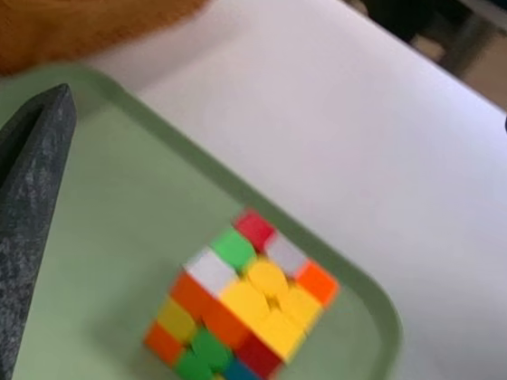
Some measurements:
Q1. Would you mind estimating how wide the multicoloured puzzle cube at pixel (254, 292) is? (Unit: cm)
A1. 7.7

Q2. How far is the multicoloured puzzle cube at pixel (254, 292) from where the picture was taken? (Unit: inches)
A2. 9.6

